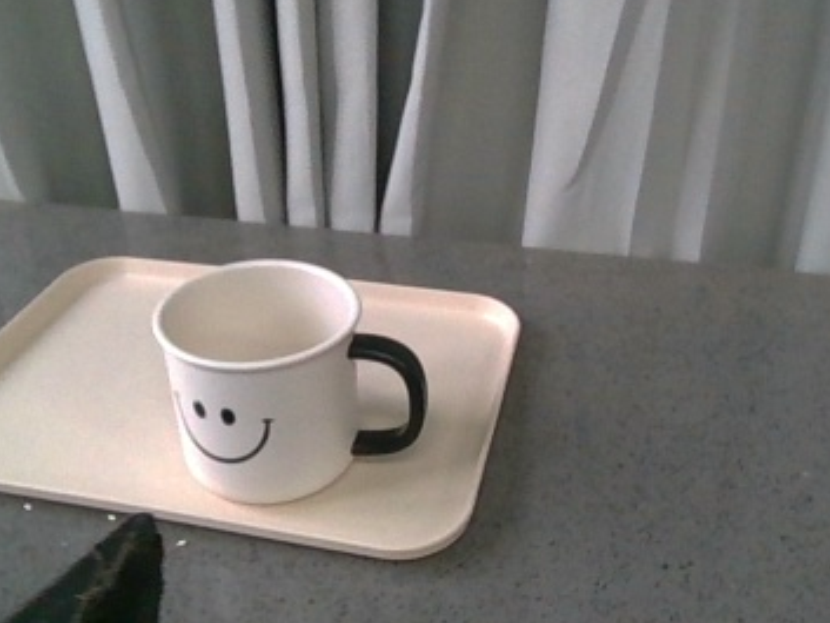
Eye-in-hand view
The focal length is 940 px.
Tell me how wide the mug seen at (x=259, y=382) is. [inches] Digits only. 4.2
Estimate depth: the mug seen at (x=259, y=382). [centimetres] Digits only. 39.2
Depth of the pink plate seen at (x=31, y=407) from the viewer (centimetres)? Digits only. 51.3
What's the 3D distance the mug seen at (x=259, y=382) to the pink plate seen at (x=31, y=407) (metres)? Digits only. 0.192
